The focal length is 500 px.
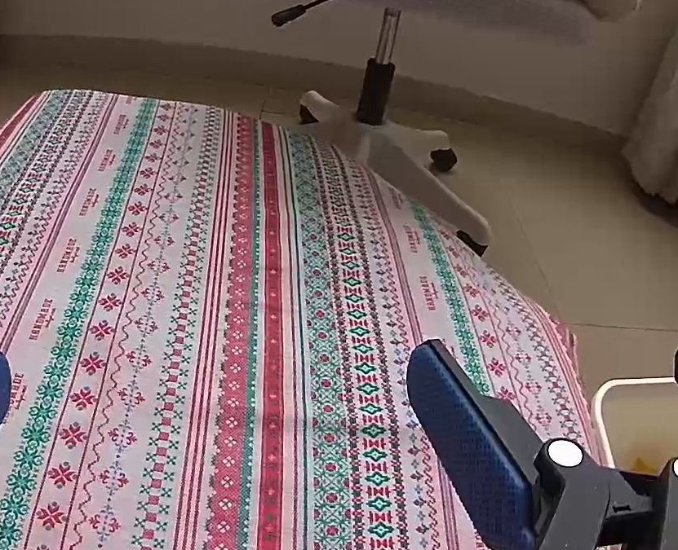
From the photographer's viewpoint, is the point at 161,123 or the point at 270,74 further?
the point at 270,74

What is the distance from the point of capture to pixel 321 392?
351 millimetres

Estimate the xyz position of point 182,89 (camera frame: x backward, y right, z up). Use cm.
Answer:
(-117.4, -38.8, 47.4)

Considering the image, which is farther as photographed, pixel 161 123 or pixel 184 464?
pixel 161 123

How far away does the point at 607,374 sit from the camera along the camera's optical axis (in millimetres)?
816

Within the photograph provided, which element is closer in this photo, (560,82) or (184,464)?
(184,464)

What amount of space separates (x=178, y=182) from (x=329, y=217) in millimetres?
153

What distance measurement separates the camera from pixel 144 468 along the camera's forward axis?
10.80 inches

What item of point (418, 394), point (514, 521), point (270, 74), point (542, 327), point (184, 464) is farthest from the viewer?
point (270, 74)

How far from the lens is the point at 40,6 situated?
1.036 metres

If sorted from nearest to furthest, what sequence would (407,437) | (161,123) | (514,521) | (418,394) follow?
(514,521) < (418,394) < (407,437) < (161,123)

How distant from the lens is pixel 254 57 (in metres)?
1.239

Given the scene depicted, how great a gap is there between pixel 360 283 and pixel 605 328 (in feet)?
2.310

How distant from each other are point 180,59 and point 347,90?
1.541ft

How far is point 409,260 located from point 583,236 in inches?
32.89

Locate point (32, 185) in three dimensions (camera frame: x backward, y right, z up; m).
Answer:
(-0.420, -0.297, 0.084)

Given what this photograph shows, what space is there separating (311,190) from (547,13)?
1.266ft

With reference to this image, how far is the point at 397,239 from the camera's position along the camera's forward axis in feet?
1.604

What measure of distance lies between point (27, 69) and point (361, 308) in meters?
1.256

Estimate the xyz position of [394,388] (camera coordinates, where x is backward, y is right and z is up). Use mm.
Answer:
(-367, 43, -83)

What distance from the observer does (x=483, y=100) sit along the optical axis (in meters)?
1.373

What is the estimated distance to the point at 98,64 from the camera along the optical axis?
1.181 m

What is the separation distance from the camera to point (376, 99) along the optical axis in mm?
855
